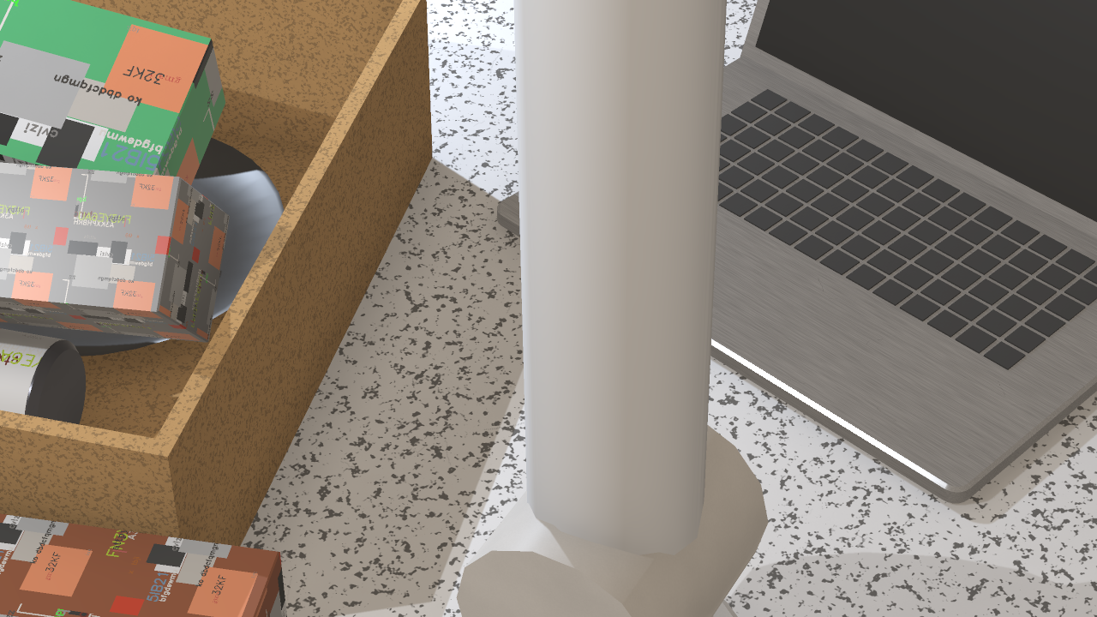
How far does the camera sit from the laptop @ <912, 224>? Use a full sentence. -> The estimated depth of the laptop @ <912, 224> from the camera is 1.279 metres.
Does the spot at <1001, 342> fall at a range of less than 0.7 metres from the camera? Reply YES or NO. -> NO
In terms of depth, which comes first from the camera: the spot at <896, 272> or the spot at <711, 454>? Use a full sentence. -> Between the spot at <711, 454> and the spot at <896, 272>, the nearer to the camera turns out to be the spot at <711, 454>.
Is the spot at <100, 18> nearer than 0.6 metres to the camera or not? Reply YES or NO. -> NO
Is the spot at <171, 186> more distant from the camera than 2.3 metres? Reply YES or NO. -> NO
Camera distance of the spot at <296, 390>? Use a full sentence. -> In camera coordinates, the spot at <296, 390> has a depth of 1.148 metres.
